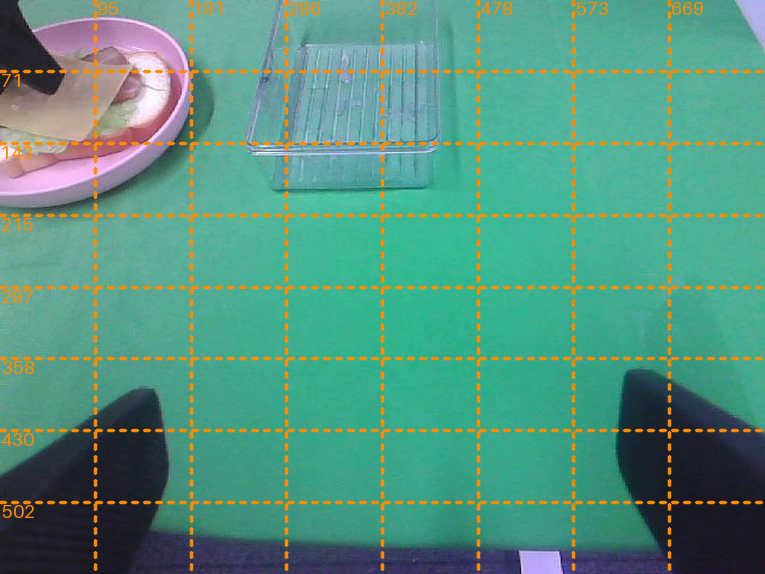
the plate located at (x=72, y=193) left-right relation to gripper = Left.
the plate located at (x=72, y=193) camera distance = 428 mm.
